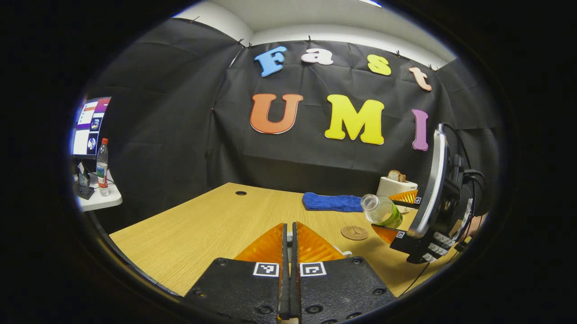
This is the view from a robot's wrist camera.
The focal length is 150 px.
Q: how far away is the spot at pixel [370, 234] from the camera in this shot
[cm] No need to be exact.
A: The camera is 33cm from the spot at pixel [370, 234].
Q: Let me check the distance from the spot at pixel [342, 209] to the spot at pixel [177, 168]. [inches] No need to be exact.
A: Roughly 33in in a straight line.
